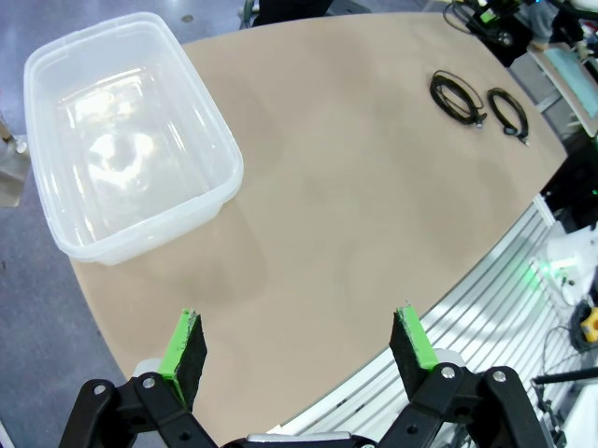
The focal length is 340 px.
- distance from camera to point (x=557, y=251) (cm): 76.2
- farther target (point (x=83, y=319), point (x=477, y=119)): point (x=83, y=319)
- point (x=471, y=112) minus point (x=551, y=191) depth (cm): -102.2
